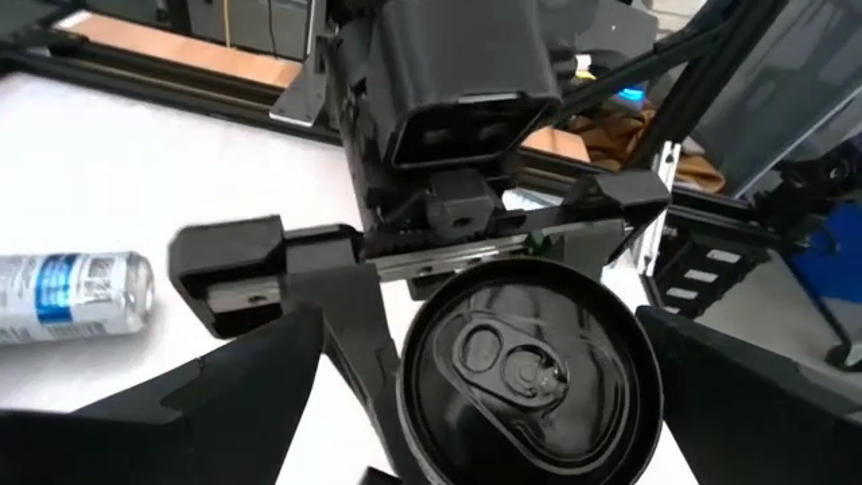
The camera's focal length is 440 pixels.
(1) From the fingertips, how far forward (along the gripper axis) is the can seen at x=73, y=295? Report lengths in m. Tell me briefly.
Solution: About 0.143m, forward only.
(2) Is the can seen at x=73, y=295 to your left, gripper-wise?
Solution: yep
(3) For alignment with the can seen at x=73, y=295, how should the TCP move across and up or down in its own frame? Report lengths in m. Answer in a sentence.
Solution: Go 0.235m to the left and 0.064m down.
